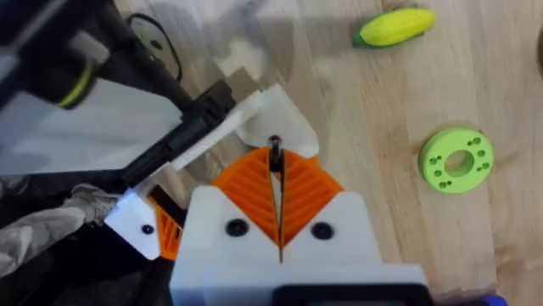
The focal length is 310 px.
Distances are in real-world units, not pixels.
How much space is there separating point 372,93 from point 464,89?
0.376 ft

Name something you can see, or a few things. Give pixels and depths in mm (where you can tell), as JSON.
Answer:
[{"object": "screw", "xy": [276, 153]}, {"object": "vegetable", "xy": [394, 28], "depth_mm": 332}]

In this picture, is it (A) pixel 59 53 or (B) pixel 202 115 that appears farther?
(B) pixel 202 115

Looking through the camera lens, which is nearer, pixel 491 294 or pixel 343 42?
pixel 343 42

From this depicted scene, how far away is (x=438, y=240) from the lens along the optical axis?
46.2 centimetres

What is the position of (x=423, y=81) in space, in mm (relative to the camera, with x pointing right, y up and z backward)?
(182, 83, -381)

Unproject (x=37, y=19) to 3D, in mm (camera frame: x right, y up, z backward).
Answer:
(-58, 32, -76)

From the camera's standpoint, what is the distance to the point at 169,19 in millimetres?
357

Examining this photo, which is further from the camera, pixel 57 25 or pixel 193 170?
pixel 193 170

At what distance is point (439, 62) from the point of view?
1.224 ft

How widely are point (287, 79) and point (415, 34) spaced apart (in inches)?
5.93

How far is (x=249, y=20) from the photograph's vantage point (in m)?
0.357

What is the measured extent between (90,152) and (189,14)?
24.5cm

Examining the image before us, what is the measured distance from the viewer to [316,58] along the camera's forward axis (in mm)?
372

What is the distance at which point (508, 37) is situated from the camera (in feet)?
1.192

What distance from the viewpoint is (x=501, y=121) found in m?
0.399

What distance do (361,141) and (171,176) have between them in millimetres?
260

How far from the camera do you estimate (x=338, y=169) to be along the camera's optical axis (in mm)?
422
